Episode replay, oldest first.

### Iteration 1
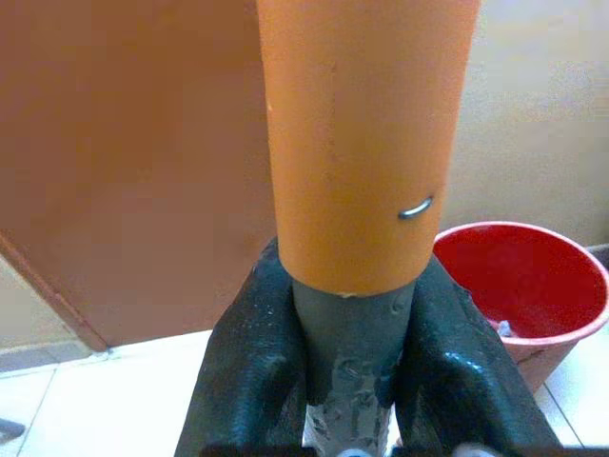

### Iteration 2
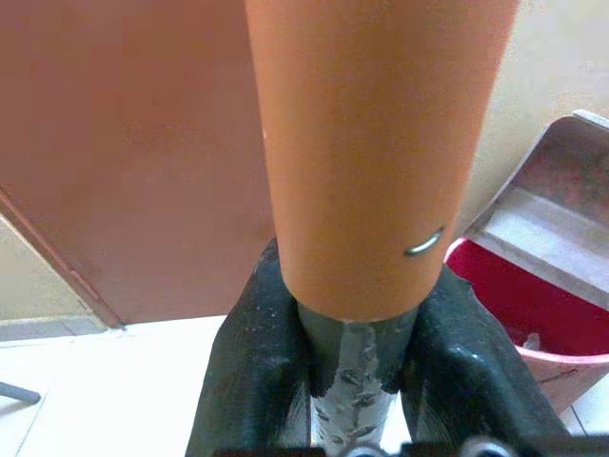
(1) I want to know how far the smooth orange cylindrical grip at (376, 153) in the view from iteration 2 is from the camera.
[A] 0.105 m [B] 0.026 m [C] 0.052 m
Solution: C
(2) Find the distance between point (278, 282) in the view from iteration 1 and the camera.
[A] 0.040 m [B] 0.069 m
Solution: B
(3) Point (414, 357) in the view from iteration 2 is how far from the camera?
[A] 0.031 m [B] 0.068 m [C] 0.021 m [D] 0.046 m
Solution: B
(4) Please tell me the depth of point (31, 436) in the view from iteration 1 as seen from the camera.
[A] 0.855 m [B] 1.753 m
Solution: A
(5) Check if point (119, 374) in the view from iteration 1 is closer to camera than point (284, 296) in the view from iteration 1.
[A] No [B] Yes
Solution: A
